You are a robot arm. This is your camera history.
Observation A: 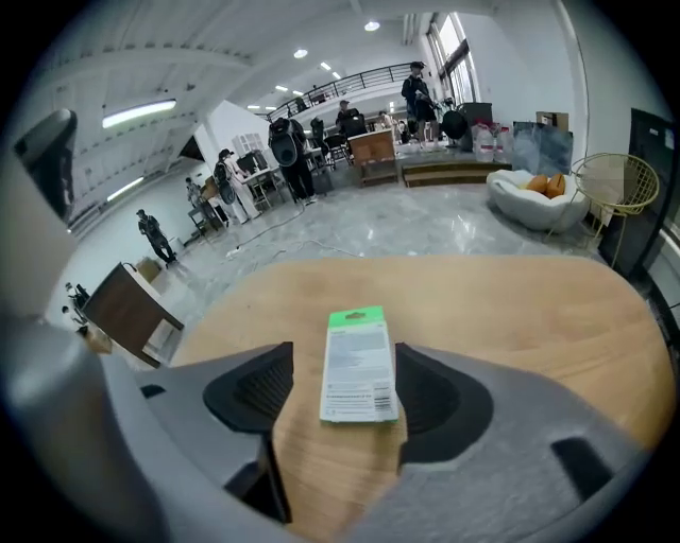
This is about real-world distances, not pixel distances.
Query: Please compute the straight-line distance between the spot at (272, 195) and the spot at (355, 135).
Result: 2.15 m
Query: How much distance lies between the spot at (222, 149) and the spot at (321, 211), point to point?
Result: 3.17 m
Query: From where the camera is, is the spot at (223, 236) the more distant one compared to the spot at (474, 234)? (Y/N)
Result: Y
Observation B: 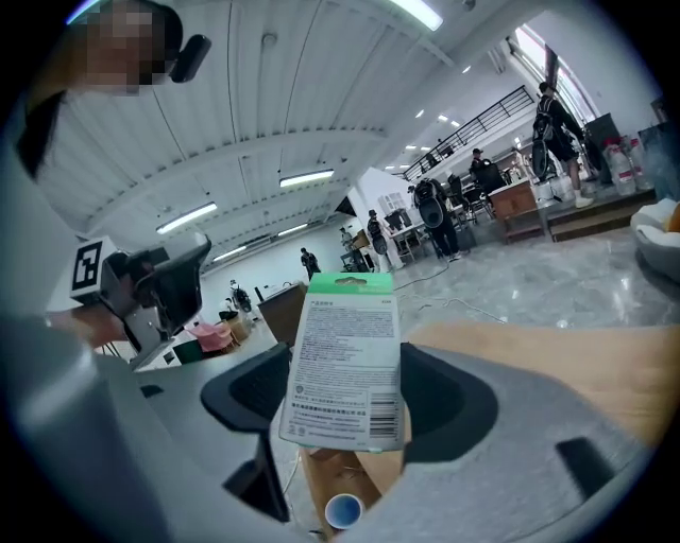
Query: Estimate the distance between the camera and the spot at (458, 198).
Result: 2.62 m
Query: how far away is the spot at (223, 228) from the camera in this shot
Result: 3.59 m
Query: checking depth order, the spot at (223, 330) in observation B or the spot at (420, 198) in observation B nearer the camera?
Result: the spot at (420, 198) in observation B
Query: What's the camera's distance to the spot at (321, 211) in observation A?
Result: 2.05 m
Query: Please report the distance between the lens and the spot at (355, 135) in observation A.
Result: 2.68 m
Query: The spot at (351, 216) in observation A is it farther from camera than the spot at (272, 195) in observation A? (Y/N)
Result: N
